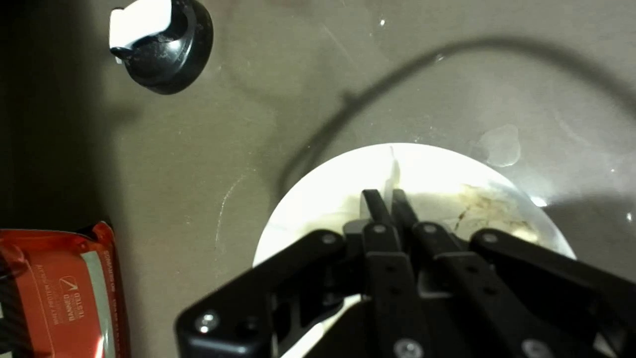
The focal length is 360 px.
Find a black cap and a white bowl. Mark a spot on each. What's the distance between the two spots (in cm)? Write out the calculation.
Black cap: at (186, 60), depth: about 31.9 cm
White bowl: at (427, 162), depth: about 17.3 cm
Difference across the image: about 19.3 cm
Depth difference = 31.9 - 17.3 = 14.6 cm
Total distance = sqrt(difference across the image^2 + depth difference^2) = sqrt(19.3^2 + 14.6^2) = 24.2 cm
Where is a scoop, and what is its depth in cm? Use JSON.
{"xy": [389, 184], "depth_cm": 17.6}
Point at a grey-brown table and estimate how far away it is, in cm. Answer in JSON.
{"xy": [184, 171], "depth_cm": 33.1}
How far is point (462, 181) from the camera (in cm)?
16.9
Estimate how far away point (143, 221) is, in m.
0.344
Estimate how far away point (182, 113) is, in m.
0.339
